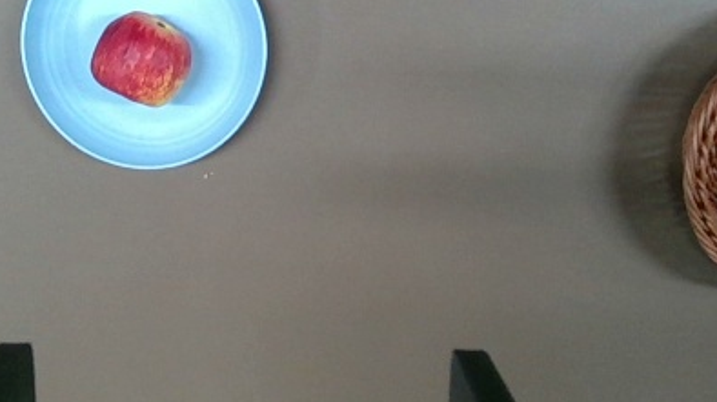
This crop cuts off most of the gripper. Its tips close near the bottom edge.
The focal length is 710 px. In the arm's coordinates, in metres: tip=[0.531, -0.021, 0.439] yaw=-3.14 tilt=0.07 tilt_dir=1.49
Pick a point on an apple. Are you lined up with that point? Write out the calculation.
Apple: at (141, 60)
Going straight down, the gripper lands at: (278, 115)
Gap right in the picture ~ -0.100 m
Gap up in the picture ~ 0.054 m
Picture right, in the arm's axes = (cos(yaw), sin(yaw)) = (cos(-3.14), sin(-3.14)) = (-1.000, -0.002)
Picture up, in the arm's axes = (-sin(yaw), cos(yaw)) = (0.002, -1.000)
Move = gap right * picture right + gap up * picture up = -0.100 * (-1.000, -0.002) + 0.054 * (0.002, -1.000) = (0.100, -0.054) m
Target = tip + move = (0.531, -0.021) + (0.100, -0.054) = (0.631, -0.075) m
Length of the move = sqrt(0.100**2 + (-0.054)**2) = 0.114 m
Lined up (within 0.02 m)? 0.114 >= 0.02, so no
